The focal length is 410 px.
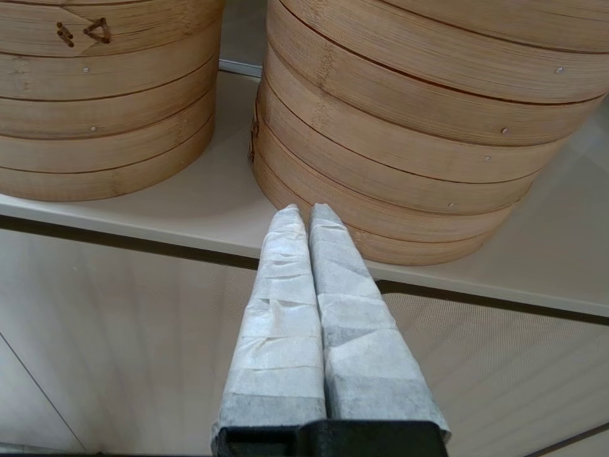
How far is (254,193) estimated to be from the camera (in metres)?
0.410

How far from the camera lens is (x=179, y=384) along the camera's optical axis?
0.616 meters

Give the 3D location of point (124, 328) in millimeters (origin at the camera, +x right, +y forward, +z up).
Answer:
(-224, 490, -125)

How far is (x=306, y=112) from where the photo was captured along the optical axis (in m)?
0.307

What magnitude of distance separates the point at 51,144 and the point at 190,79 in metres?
0.126

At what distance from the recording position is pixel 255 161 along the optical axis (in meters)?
0.414

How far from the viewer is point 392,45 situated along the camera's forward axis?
23.9cm

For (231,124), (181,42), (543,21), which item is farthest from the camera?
(231,124)

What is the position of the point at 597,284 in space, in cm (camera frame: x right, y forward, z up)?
(29.4, 43.4, -5.6)

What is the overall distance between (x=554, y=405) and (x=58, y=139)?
70.0 centimetres

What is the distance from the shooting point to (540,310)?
1.410 feet

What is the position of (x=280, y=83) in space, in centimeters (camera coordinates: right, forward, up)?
(-2.0, 32.5, 11.5)

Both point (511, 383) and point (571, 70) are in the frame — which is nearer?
point (571, 70)

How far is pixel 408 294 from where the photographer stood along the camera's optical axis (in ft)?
1.322

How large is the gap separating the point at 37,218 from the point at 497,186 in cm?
39.9

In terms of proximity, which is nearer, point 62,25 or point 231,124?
point 62,25

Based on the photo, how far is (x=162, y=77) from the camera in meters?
0.318

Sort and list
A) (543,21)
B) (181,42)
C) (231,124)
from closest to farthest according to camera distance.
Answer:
1. (543,21)
2. (181,42)
3. (231,124)

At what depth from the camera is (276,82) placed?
0.331 metres

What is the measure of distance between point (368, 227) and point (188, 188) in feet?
0.596

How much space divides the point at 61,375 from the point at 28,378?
6.6 cm

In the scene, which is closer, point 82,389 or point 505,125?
point 505,125

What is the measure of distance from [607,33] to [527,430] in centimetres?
65.3
